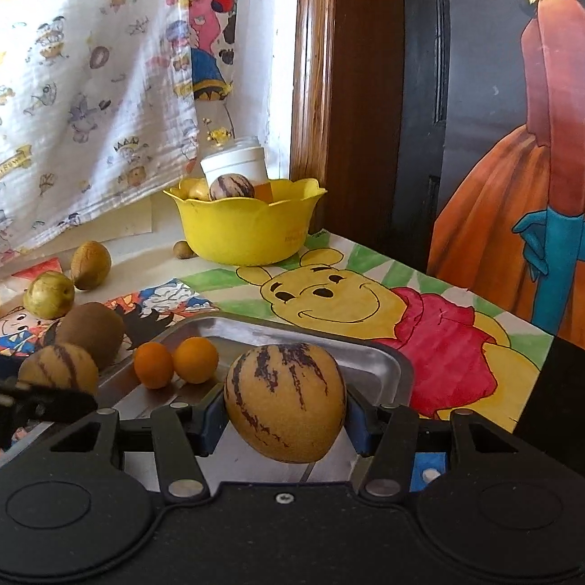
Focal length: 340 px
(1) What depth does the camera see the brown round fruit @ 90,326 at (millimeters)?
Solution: about 230 millimeters
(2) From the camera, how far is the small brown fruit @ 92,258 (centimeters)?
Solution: about 35.6 centimeters
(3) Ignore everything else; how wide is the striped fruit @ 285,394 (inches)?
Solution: about 1.7 inches
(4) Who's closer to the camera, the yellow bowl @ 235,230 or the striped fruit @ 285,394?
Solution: the striped fruit
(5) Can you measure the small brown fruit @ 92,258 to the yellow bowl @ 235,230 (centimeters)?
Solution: about 18.0 centimeters
